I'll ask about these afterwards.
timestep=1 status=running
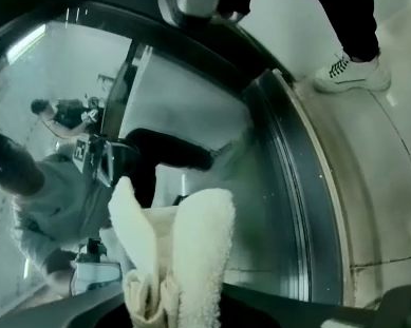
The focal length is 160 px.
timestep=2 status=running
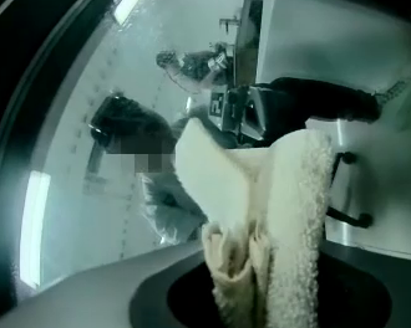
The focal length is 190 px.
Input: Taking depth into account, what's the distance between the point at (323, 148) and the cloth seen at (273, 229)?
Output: 0.045 m
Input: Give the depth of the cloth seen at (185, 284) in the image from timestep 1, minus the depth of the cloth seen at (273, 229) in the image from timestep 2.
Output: -0.020 m
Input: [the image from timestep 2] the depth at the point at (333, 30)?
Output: 0.331 m
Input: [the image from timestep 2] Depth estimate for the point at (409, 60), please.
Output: 0.276 m
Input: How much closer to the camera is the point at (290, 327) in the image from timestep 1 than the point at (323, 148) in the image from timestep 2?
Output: 0.041 m
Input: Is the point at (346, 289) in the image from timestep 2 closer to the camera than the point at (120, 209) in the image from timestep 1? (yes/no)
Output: yes
